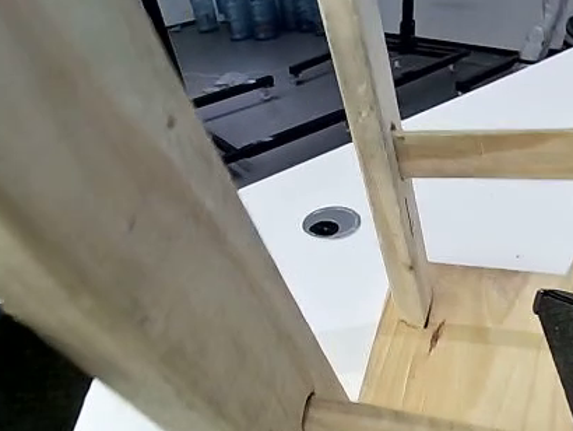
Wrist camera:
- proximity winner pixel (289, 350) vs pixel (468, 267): Pixel (289, 350).
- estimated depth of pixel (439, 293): 12.1 inches.
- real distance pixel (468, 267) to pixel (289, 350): 10.7 inches.
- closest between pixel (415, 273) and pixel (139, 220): Pixel (139, 220).
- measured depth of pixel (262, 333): 3.5 inches.
